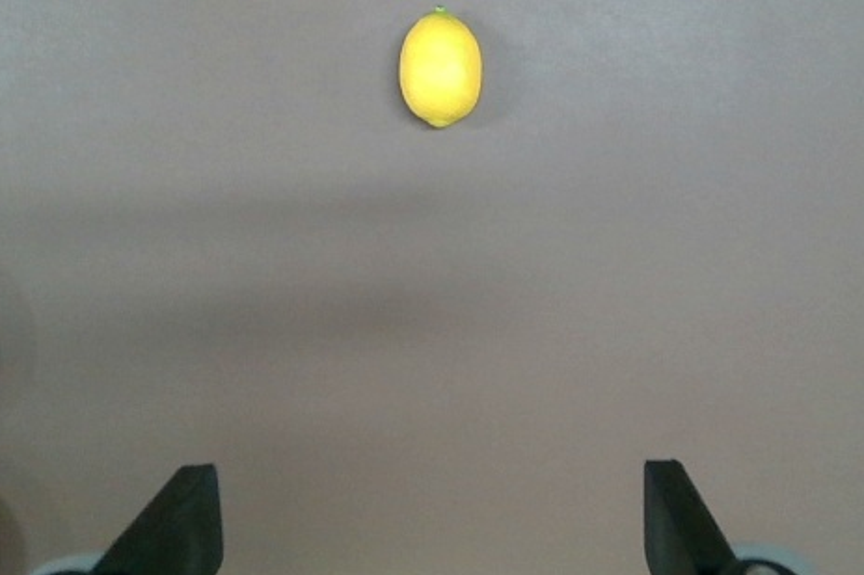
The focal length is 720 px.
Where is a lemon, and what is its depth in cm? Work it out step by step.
Position in the image: (442, 53)
Endpoints: (441, 6), (441, 127)
Apparent size = 127 - 6 = 121 px
Real size ≈ 9.5 cm
Distance = focal length · real size / apparent size = 720 · 9.5 / 121 = 56.5 cm
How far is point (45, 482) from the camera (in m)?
0.653
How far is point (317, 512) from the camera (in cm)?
65.5
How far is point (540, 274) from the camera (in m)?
0.621
